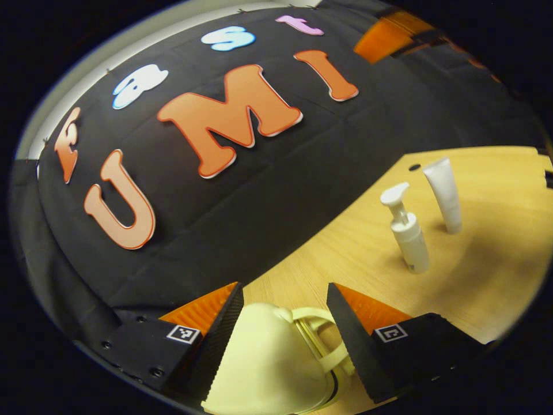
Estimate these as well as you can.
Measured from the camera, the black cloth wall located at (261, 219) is 585 millimeters away.
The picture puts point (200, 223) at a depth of 535 millimeters.
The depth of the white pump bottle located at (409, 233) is 224 millimeters.
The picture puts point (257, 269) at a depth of 620 millimeters.
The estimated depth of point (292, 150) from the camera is 566 millimeters.
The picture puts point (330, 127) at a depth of 570 millimeters.
